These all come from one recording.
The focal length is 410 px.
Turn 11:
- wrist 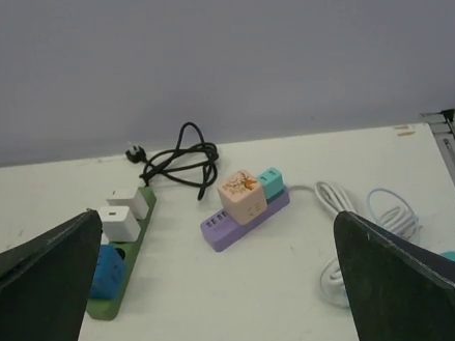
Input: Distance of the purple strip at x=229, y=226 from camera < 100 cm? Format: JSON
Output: {"answer": true}
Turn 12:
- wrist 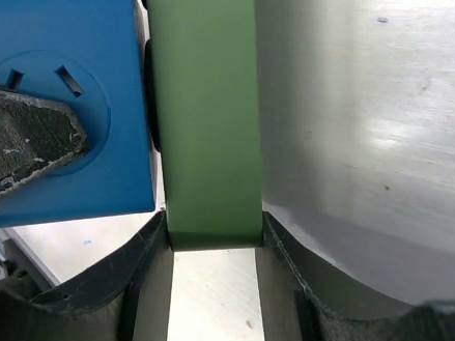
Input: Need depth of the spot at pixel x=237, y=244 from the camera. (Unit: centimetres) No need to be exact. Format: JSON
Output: {"answer_cm": 13}
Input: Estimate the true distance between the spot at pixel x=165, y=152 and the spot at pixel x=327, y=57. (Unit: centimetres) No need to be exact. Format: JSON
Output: {"answer_cm": 6}
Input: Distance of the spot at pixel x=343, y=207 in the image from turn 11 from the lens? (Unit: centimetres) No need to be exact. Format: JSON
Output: {"answer_cm": 64}
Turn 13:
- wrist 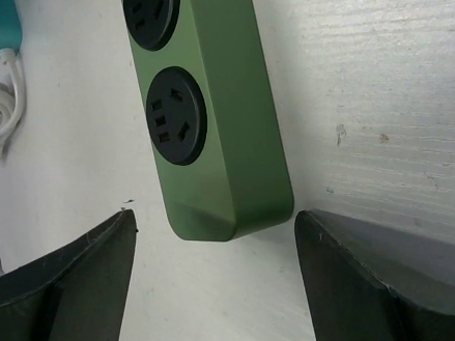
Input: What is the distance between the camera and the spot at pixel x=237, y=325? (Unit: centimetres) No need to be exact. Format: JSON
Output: {"answer_cm": 19}
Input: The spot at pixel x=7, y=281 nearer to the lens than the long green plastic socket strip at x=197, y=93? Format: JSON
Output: {"answer": true}
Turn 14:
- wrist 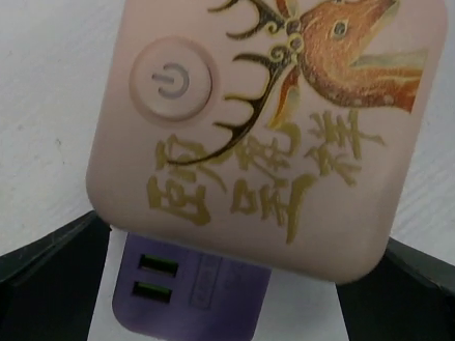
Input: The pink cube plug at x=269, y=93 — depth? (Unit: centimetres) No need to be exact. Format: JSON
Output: {"answer_cm": 7}
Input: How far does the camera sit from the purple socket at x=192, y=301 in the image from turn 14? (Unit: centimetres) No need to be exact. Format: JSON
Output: {"answer_cm": 13}
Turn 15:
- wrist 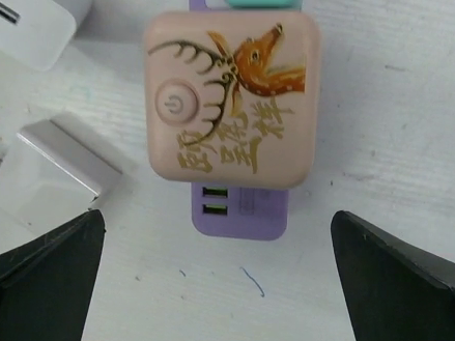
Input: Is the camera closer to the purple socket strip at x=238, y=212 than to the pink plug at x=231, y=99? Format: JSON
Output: {"answer": false}
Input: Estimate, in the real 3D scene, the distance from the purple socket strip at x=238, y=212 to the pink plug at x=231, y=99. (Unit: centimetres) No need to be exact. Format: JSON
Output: {"answer_cm": 9}
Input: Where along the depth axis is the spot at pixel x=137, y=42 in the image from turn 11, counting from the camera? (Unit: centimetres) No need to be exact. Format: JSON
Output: {"answer_cm": 74}
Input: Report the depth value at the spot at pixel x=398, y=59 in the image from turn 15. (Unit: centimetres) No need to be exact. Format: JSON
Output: {"answer_cm": 20}
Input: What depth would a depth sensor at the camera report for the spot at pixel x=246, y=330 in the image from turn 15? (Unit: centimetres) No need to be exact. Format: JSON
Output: {"answer_cm": 26}
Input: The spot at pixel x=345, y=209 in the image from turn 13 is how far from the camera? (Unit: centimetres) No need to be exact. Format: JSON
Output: {"answer_cm": 14}
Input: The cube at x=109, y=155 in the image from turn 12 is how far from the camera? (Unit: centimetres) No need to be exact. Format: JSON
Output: {"answer_cm": 11}
